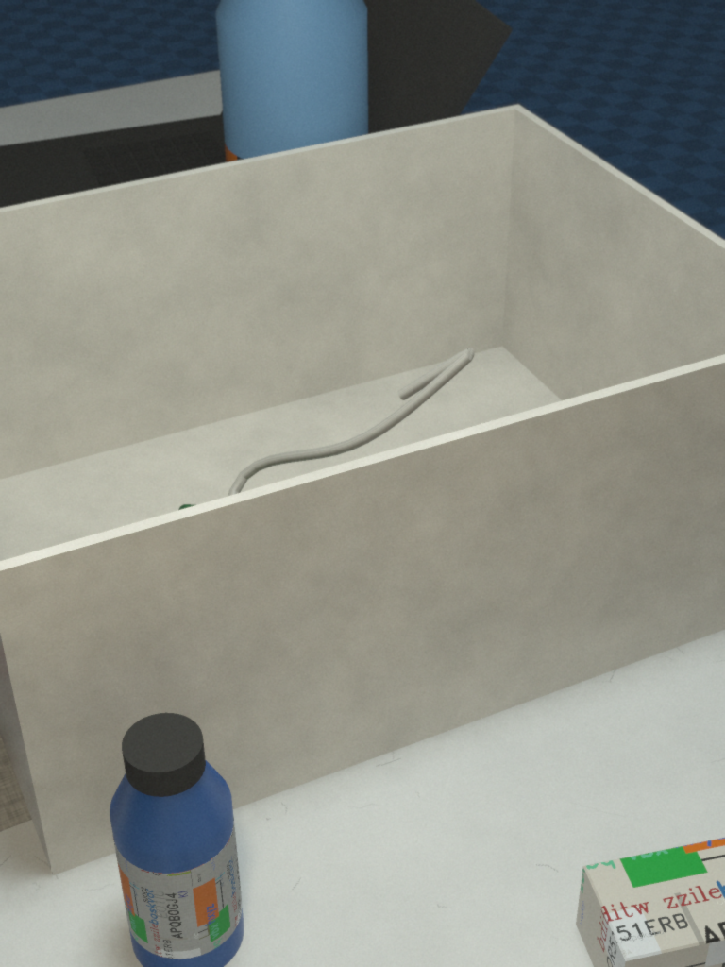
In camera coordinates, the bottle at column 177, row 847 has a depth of 0.530m.
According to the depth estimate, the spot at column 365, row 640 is 0.625m from the camera.
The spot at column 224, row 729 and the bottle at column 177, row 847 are 0.092m apart.
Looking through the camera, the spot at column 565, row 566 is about 0.658m away.
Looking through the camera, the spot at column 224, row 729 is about 0.616m away.
